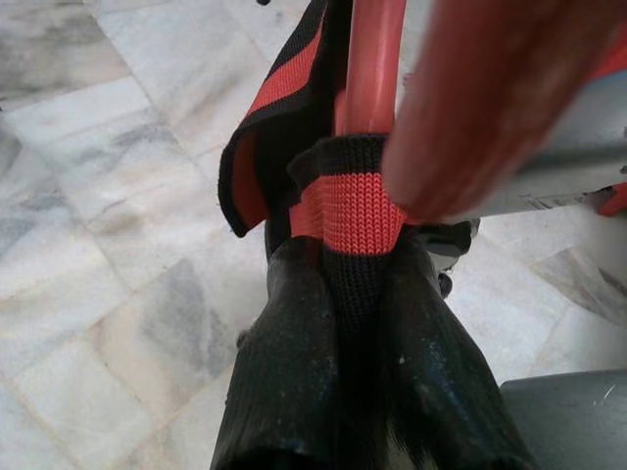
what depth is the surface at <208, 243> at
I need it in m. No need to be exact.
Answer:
approximately 0.87 meters
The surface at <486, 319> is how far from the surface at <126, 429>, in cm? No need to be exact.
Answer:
approximately 78 centimeters
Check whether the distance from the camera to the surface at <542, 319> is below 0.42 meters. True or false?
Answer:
false
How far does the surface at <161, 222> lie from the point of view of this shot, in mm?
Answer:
approximately 881 millimeters
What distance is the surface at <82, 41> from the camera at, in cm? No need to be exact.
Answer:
approximately 103 centimeters
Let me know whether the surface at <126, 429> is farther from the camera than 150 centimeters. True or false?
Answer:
false
